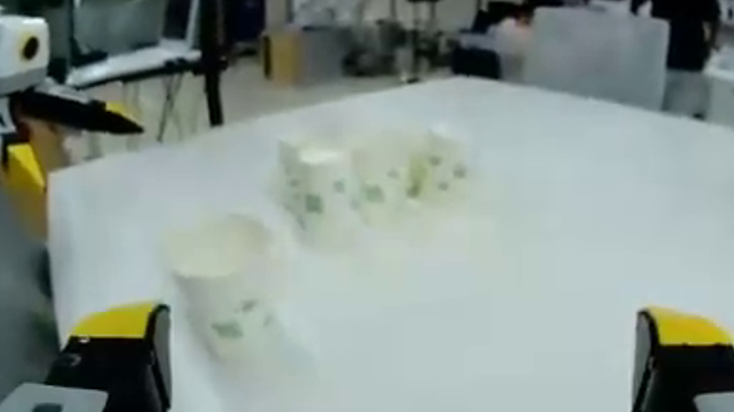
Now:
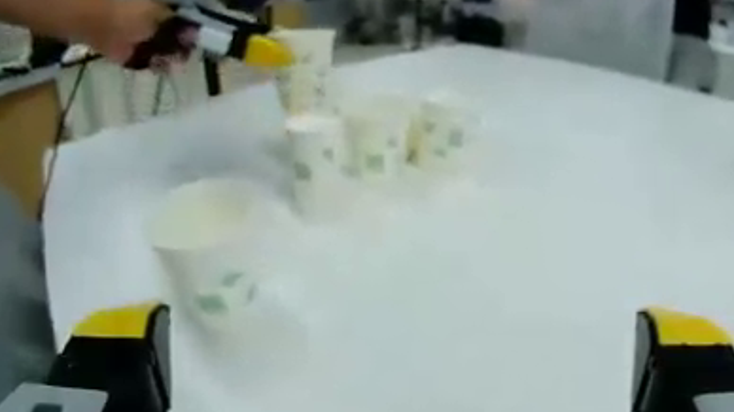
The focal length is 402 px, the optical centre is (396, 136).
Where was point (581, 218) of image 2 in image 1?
[581, 245]
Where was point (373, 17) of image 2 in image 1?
[370, 49]
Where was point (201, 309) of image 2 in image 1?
[215, 335]
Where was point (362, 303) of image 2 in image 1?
[371, 330]
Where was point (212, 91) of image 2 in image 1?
[215, 121]
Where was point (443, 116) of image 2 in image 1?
[450, 149]
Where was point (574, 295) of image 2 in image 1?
[576, 319]
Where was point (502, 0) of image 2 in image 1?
[499, 32]
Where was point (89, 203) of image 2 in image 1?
[95, 228]
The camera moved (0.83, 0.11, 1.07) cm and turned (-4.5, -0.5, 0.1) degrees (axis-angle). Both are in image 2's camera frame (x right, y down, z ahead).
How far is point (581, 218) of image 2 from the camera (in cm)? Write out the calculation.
Same point in image 1: (581, 245)
Lens distortion: too large to triangulate
Estimated depth ≈ 34.9 cm
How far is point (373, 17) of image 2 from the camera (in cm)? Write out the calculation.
Same point in image 1: (370, 49)
Lens distortion: small
With the camera's turn undone = (370, 49) rotated by (4.5, 0.5, -0.1) degrees = (373, 15)
Shift in y = 15 − 17 = -2 px, too small to triangulate
Estimated depth ≈ 517.7 cm
